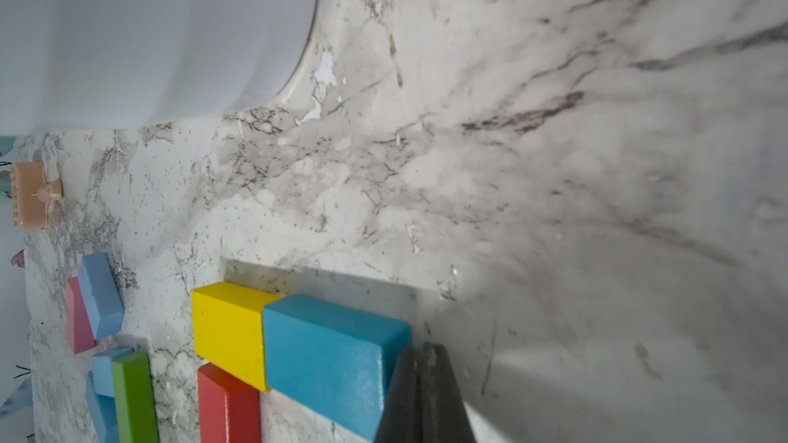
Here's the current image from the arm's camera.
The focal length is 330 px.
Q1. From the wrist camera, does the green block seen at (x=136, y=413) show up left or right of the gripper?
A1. Left.

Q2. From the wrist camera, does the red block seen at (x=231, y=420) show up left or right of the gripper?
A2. Left.

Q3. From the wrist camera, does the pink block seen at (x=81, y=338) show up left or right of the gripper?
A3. Left.

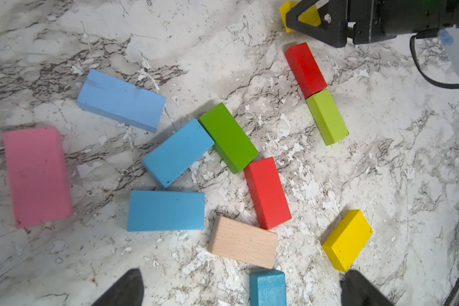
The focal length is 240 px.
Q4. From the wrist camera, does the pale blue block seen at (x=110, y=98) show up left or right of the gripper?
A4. Left.

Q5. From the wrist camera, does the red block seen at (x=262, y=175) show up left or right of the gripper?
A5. Right.

